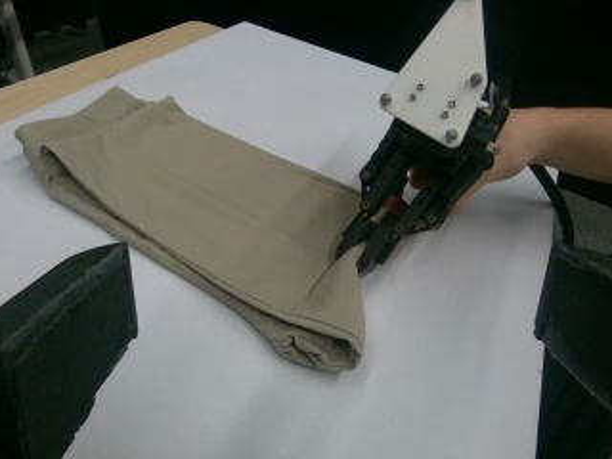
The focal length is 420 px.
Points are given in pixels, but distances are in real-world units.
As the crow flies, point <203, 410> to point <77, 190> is 208 mm.
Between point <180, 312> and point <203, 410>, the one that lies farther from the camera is point <180, 312>.
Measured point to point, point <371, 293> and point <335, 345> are 62 mm apart.
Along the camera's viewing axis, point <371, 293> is 313 mm out.
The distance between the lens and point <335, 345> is 266 mm.
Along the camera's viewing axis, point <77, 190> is 330 mm out.
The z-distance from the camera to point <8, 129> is 386 mm.
